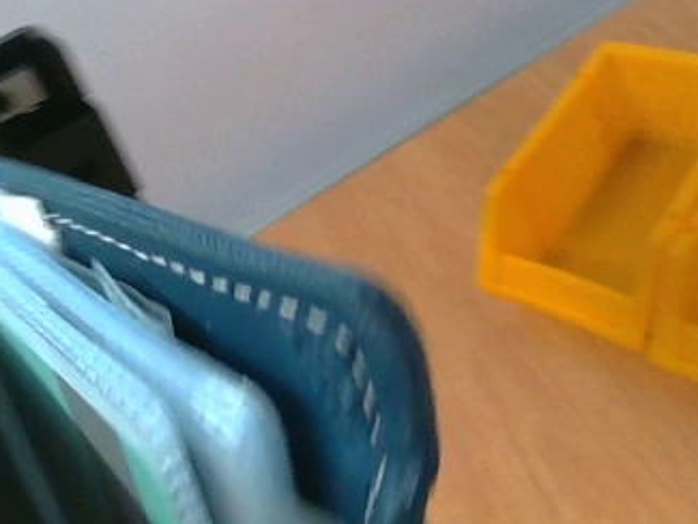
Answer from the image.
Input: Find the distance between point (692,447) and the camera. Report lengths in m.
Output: 0.453 m
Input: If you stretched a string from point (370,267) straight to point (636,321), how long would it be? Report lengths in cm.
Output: 22.8 cm
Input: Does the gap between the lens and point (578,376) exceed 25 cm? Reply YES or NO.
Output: YES
